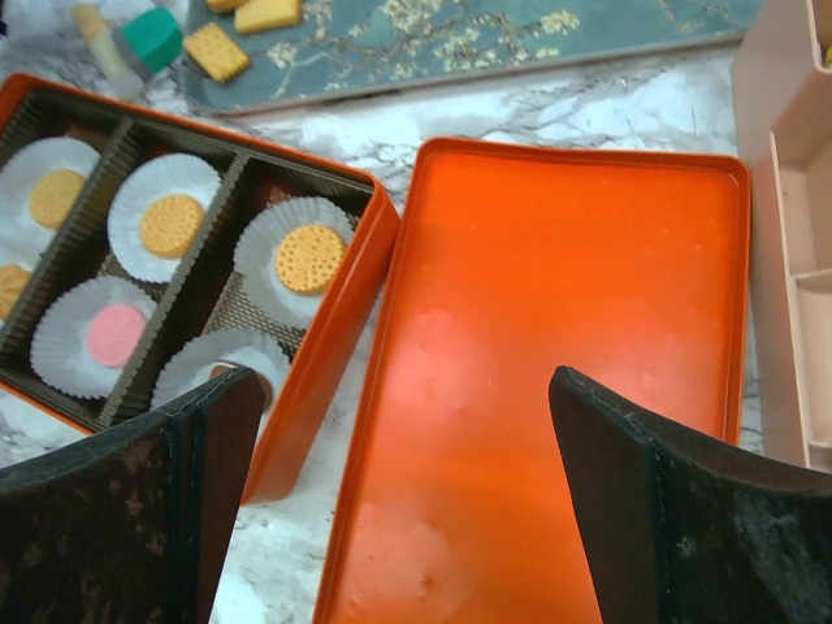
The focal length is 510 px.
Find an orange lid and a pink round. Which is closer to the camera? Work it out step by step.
Orange lid: pixel (599, 263), depth ≈ 30.9 cm
Pink round: pixel (117, 328), depth ≈ 35.2 cm
Compare the depths: 30.9 < 35.2
Closer: orange lid
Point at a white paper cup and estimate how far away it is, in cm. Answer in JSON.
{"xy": [174, 174], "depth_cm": 37.4}
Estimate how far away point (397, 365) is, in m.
0.318
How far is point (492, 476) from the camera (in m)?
0.289
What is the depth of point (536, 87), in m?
0.351
